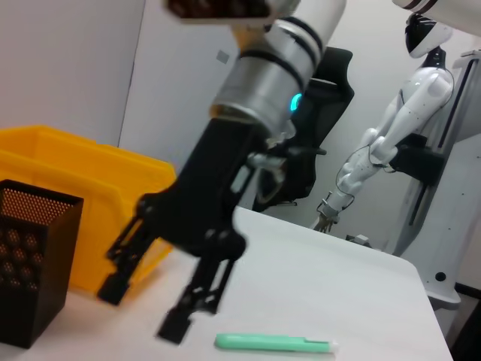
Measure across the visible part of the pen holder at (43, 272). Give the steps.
True size ≈ 12.1 cm
Edges: (41, 188), (41, 332)
Apparent size = 332 - 188 = 144 px
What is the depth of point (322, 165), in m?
2.560
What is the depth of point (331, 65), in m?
2.420
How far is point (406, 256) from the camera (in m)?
2.013
